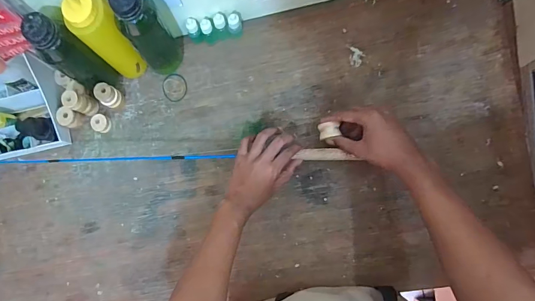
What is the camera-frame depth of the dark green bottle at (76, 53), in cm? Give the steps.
Edge pixels: (32, 11), (115, 86)
Actual span parallel to the image plane ≈ 17.7 cm
Apparent span = √((115 − 32)² + (86 − 11)²) = 112 px
Focal length ≈ 340 px
Distance = focal length × actual span ÷ apparent span = 340 × 17.7 ÷ 112 = 53.7 cm
